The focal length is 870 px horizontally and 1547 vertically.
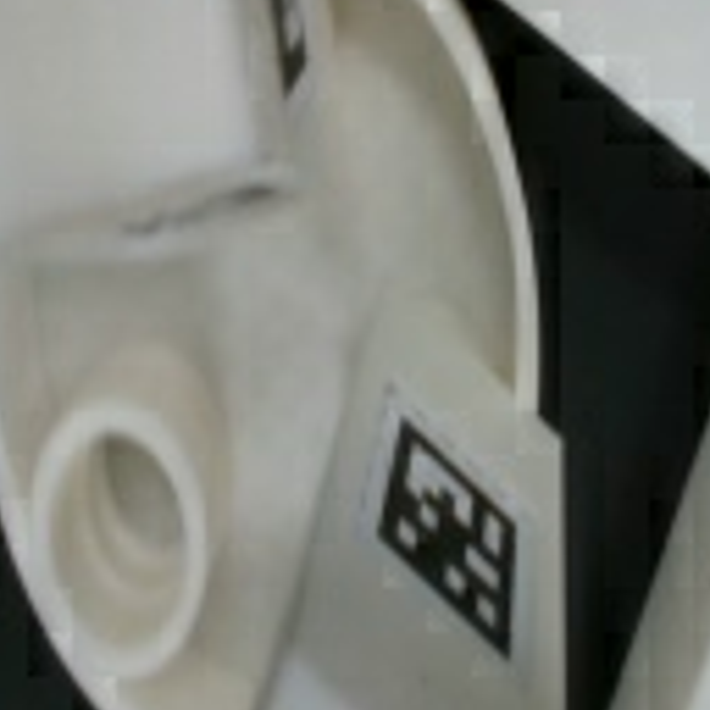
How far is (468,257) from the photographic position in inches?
6.67

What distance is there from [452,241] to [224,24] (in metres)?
0.09

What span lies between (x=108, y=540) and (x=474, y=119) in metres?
0.09

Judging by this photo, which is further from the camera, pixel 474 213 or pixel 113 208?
pixel 474 213

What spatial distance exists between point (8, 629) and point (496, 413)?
0.12 metres

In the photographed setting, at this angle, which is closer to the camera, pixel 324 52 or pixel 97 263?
pixel 324 52

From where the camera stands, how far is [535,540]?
5.14 inches

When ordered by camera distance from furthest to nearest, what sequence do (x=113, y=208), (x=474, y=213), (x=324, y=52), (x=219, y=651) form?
(x=219, y=651), (x=474, y=213), (x=324, y=52), (x=113, y=208)

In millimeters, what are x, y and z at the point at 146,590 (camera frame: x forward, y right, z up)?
(181, -42, -27)

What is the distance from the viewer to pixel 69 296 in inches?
7.09

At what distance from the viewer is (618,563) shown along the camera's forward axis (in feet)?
0.63

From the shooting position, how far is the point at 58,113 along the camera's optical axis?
0.293 ft

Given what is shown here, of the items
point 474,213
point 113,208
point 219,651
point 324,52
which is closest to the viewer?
point 113,208

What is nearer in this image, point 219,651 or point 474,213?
point 474,213

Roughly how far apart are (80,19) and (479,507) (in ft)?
0.22

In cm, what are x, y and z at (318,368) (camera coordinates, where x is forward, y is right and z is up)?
(18.0, -0.7, -0.2)

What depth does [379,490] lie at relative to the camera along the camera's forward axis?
0.387 ft

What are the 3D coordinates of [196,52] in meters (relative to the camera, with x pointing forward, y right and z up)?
(0.087, -0.015, 0.017)

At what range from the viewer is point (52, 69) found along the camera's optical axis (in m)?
0.09

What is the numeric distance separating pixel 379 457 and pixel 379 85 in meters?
0.06

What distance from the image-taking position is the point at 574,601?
195 millimetres

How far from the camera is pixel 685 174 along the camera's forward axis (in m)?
0.18

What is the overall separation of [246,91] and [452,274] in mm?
88
